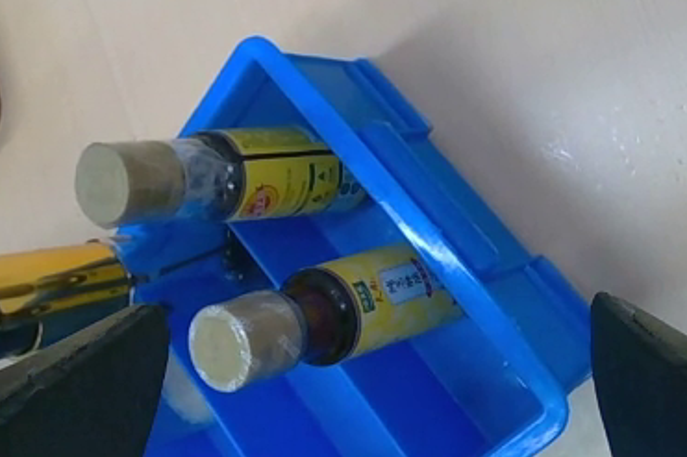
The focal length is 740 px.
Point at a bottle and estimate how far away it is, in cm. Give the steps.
Pixel: (337, 309)
Edge pixels: (303, 271), (336, 363)
Span in the image = sqrt((336 - 303)**2 + (363 - 271)**2) = 98 px
True span ~ 3.5 cm
Depth = focal length * true span / span in the image = 740 * 3.5 / 98 = 26.4 cm
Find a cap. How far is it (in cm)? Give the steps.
Pixel: (247, 337)
Edge pixels: (193, 358), (301, 321)
Span in the image = sqrt((301 - 193)**2 + (358 - 321)**2) = 114 px
True span ~ 3.6 cm
Depth = focal length * true span / span in the image = 740 * 3.6 / 114 = 23.4 cm
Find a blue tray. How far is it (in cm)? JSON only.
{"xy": [421, 424], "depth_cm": 33.8}
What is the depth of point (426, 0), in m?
0.347
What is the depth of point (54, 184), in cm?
51.5
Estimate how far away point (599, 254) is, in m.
0.320
